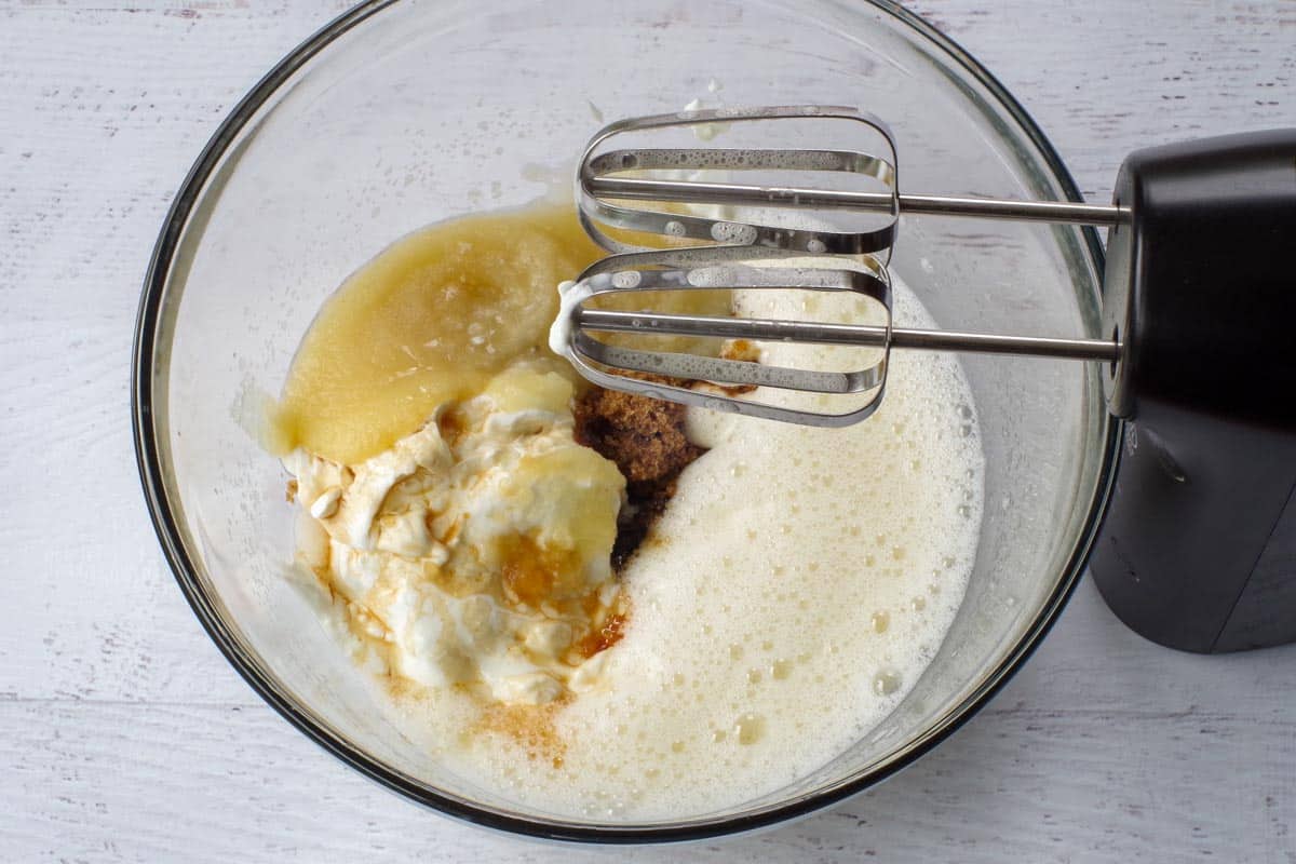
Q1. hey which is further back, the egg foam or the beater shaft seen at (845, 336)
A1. the egg foam

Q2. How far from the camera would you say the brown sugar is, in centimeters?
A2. 49.3 cm

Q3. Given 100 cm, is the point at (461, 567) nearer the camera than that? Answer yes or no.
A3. yes

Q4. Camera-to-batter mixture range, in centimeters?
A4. 47.0 cm

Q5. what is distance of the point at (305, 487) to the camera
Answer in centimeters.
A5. 48.6 cm

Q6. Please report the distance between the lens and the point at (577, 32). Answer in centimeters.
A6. 50.0 cm

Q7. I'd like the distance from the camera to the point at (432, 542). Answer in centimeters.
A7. 46.8 cm

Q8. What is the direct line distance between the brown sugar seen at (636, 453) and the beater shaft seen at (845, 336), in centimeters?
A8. 12.6 cm

